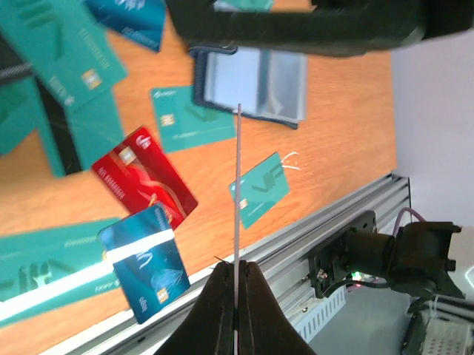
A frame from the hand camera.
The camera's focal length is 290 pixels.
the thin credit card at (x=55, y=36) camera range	0.18 m.
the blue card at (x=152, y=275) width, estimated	0.05 m.
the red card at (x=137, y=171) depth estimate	0.23 m.
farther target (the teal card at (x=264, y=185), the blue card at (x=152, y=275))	The teal card.
